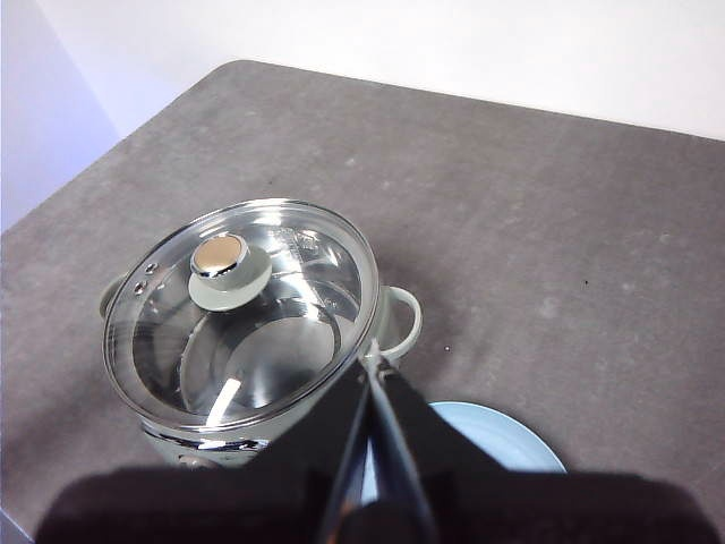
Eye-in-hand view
The surface at (673, 278) is more remote from the camera than the surface at (230, 254) by 5.5 inches.
The surface at (700, 308) is more remote from the camera than the surface at (412, 302) by 3.3 inches.
The surface at (655, 180) is more remote from the camera than the surface at (167, 408) by 8.7 inches.
In this image, the depth of the surface at (65, 92) is roughly 54.2 inches.
The vector from the surface at (412, 302) to the surface at (700, 308) has a length of 11.9 inches.
distance from the surface at (167, 408) to the surface at (230, 254) is roughly 5.2 inches
The segment joining the surface at (655, 180) and the surface at (65, 92) has a length of 56.6 inches.
